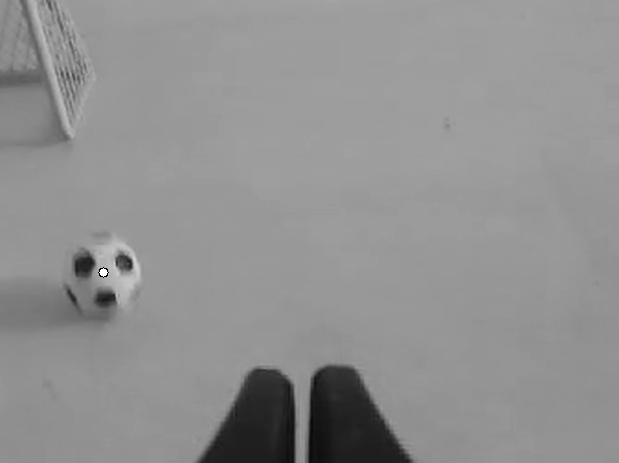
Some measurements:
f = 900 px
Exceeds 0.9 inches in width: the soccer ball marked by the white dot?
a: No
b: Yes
b
